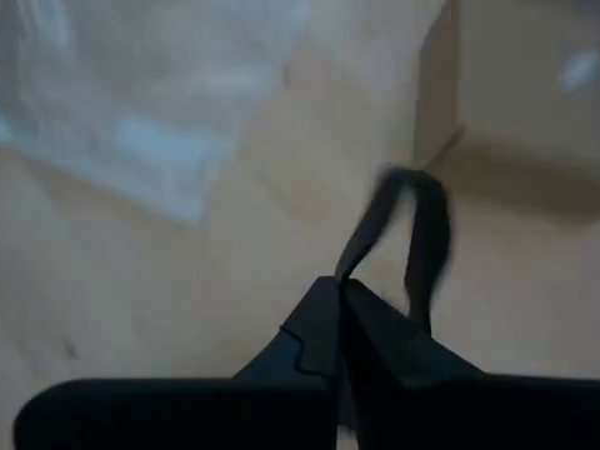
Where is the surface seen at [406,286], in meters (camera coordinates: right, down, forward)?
(0.054, 0.032, 0.208)

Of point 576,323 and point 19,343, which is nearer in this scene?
point 19,343

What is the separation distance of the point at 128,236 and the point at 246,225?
5.6 centimetres

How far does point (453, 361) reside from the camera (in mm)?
63

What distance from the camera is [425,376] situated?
0.058 meters

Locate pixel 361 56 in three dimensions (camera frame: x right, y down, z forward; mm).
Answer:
(38, -103, 250)

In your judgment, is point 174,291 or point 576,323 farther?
point 576,323

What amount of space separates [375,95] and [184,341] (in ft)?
0.564

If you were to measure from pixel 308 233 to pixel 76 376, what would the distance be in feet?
0.393

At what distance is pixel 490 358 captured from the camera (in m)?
0.198

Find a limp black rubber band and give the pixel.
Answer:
(406, 238)

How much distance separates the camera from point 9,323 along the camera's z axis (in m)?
0.168

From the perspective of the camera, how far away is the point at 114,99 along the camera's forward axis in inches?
8.32

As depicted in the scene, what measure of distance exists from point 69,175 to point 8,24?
99mm

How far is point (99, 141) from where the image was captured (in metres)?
0.202

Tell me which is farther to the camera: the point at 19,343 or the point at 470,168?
the point at 470,168

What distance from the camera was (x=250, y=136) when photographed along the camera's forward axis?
0.218 meters

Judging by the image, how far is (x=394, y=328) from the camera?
0.245 feet
